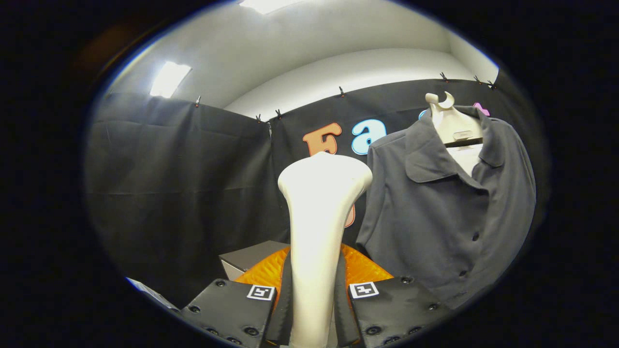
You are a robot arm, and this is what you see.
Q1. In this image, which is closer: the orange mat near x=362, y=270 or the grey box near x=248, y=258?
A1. The orange mat.

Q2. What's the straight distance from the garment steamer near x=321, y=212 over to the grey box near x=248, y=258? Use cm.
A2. ~55.9 cm.

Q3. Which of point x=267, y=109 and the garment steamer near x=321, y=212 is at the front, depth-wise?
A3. The garment steamer near x=321, y=212.

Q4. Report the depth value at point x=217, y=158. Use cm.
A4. ~85.8 cm.

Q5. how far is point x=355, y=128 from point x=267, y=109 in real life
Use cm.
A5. ~142.9 cm.

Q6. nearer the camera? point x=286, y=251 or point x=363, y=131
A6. Point x=286, y=251.

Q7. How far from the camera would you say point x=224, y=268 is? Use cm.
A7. ~47.3 cm.

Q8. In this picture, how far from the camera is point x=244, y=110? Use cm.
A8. ~213.1 cm.

